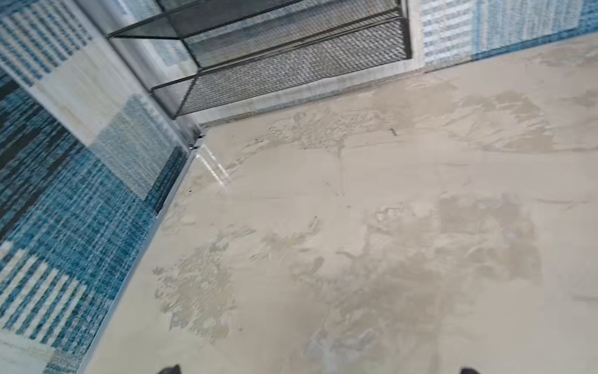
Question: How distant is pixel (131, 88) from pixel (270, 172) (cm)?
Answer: 28.3 centimeters.

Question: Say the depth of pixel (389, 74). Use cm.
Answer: 40.6 centimeters.

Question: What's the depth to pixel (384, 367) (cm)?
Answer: 20.5 centimeters.

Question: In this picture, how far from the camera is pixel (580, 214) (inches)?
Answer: 8.3 inches.

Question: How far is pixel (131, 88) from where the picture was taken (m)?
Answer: 0.491 meters.

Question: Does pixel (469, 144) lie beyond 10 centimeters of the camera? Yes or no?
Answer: Yes.

